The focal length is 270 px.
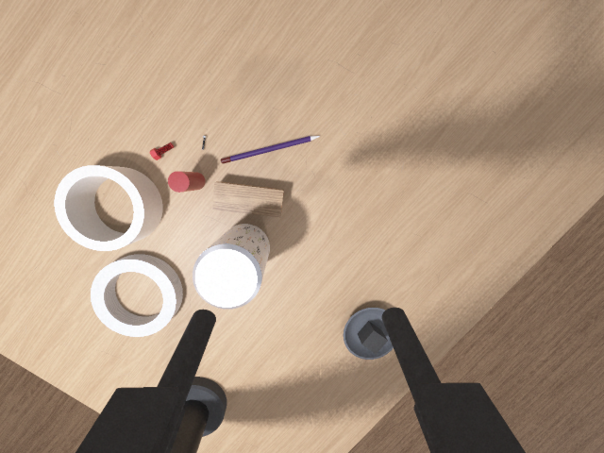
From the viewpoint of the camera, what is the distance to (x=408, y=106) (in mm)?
355

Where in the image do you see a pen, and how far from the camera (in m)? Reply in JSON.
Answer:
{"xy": [268, 149], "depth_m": 0.349}

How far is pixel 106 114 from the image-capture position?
1.113 ft

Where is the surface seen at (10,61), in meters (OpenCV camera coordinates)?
(-0.347, -0.196, 0.324)

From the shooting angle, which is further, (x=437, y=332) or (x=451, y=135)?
(x=437, y=332)

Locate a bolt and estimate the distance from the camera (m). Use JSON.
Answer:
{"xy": [160, 151], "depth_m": 0.341}

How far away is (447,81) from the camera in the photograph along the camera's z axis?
35.2 cm

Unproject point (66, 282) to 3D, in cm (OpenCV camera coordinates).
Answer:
(-32.4, 7.7, 37.5)

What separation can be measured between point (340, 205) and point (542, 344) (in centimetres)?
175.5

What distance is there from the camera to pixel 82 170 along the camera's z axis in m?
0.304

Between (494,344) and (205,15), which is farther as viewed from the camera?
(494,344)

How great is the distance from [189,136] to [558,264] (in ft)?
5.854

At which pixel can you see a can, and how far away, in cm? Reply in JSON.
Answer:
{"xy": [232, 267], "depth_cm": 25.6}

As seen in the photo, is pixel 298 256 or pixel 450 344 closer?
pixel 298 256

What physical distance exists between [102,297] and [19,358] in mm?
177

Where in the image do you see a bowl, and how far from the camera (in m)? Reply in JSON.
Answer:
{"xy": [358, 326], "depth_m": 0.402}

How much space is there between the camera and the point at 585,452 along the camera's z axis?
1.589 m

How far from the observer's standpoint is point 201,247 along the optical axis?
14.75 inches

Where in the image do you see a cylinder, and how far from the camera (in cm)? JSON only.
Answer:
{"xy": [186, 181], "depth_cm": 30.0}

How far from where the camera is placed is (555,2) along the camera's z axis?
341 mm

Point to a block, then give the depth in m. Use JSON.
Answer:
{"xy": [247, 199], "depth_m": 0.338}

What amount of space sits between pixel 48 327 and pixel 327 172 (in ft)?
1.469

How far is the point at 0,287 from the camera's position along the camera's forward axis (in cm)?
37.1
